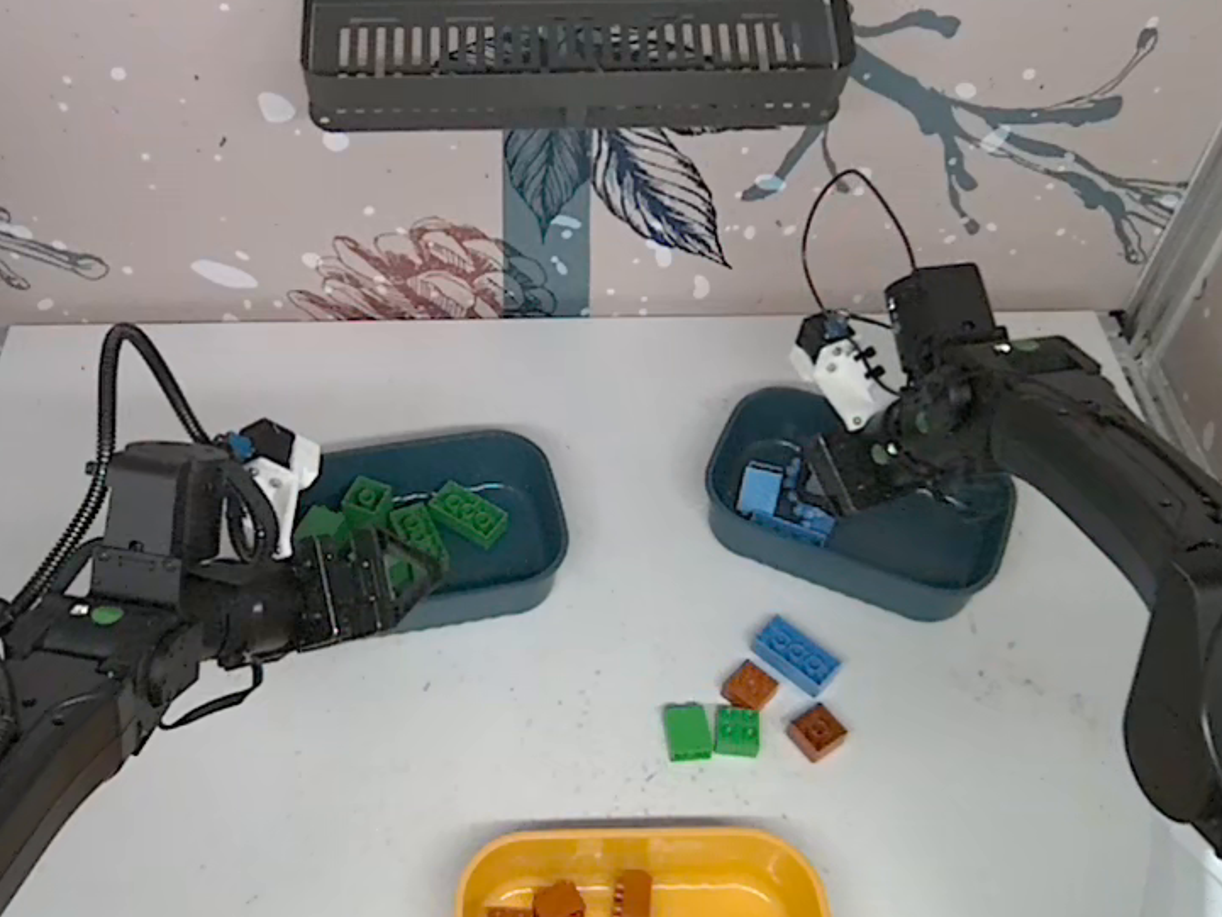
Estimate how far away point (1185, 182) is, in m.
1.161
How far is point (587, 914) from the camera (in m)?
0.852
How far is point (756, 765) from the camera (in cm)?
94.5
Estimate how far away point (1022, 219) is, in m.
1.205
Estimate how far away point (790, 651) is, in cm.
98.1
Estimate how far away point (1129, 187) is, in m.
1.182
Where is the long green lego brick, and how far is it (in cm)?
(461, 505), 108.6 cm
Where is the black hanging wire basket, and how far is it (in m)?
(394, 34), 0.977 m
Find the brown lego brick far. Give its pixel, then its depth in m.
(814, 731), 0.946 m
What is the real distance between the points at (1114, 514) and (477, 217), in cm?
71.5
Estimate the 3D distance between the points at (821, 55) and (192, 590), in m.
0.632
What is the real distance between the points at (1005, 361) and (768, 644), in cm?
34.8
